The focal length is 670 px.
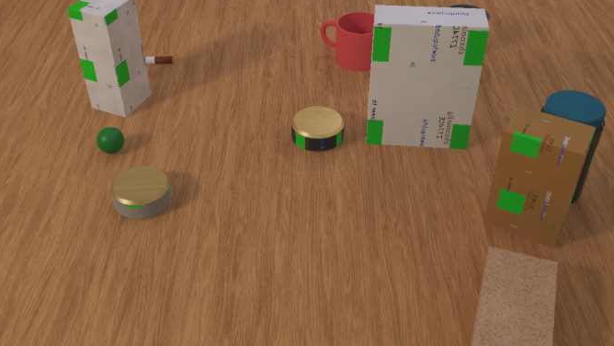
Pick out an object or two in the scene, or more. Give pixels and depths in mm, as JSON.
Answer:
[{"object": "box", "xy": [110, 51], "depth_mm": 1047}, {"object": "mug", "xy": [352, 44], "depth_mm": 1208}]

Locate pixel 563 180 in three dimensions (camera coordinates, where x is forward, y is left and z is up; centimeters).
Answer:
(83.4, -31.7, -0.9)

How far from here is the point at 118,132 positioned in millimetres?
1039

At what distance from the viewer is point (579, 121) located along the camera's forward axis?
0.868 m

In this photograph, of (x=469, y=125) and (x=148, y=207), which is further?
(x=469, y=125)

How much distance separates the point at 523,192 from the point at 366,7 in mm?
698

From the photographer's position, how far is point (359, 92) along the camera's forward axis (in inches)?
46.76

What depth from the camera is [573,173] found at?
2.694 ft

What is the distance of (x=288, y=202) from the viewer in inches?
38.18

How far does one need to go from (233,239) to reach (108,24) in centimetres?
39.6

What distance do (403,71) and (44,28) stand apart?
0.810 m

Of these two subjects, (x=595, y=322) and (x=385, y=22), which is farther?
(x=385, y=22)

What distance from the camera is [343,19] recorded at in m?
1.252

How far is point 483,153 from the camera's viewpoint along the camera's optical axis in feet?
3.466

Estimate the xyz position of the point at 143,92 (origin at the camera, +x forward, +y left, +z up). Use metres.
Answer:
(1.160, 0.286, 0.141)

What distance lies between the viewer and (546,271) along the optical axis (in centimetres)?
80.9

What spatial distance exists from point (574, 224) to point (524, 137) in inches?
7.47
